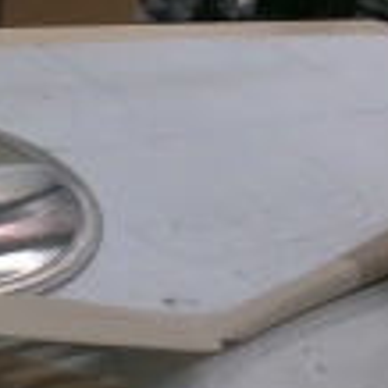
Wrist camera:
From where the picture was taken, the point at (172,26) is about 23 inches away.
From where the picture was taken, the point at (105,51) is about 20 inches away.
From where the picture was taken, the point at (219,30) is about 24 inches away.
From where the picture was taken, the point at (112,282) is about 11 inches away.
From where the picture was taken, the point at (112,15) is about 84 inches away.
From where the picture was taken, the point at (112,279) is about 11 inches away.
